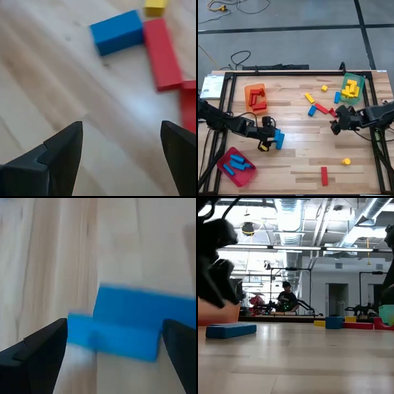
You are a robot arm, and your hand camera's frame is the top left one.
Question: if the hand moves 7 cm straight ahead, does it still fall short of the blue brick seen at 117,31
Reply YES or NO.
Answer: YES

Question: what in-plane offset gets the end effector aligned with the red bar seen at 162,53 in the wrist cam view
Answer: right: 5.5 cm, then up: 3.4 cm

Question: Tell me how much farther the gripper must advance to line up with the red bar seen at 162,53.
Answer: 11.2 cm

